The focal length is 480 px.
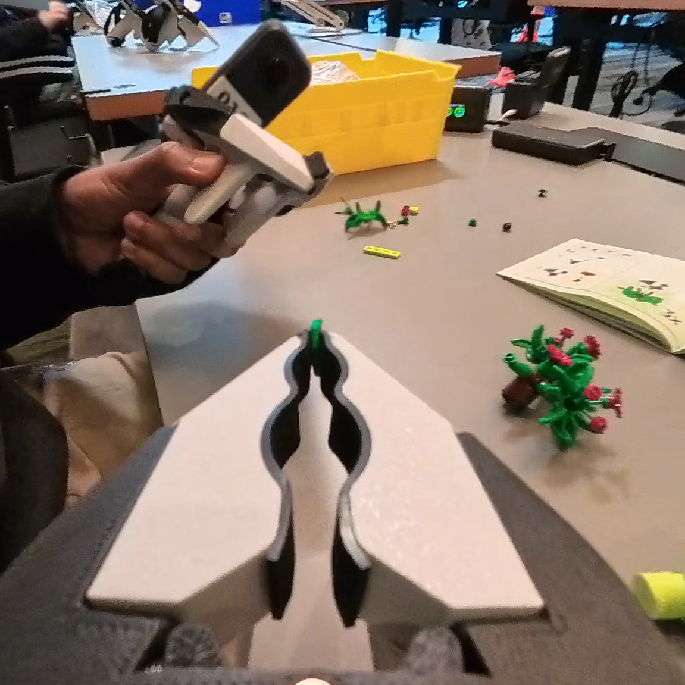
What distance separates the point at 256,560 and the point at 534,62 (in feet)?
10.82

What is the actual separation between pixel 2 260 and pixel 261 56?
214mm

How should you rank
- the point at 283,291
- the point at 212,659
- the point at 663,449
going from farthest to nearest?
the point at 283,291 → the point at 663,449 → the point at 212,659

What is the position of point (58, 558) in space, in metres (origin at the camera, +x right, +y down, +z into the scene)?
(-0.041, 0.031, 0.065)

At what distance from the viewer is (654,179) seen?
0.58 meters

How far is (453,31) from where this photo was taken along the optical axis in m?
3.22

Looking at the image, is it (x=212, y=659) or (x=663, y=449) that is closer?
(x=212, y=659)

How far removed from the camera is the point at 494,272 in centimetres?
40.7

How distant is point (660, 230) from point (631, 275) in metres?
0.13

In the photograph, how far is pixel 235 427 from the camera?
0.09m

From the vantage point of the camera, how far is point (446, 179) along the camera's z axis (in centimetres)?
59.5

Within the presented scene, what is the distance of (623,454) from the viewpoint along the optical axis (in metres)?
0.25

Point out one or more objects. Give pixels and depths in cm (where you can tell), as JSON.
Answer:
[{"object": "small yellow-green plate", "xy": [382, 250], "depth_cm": 43.6}, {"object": "yellow bin", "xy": [363, 118], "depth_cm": 57.9}, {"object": "small green lego stem", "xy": [315, 333]}]

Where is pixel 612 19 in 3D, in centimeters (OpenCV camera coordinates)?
(108.4, -130.0, 213.3)

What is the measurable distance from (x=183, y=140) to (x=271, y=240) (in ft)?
0.55

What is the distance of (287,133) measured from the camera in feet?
1.81

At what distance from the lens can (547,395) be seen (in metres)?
0.24
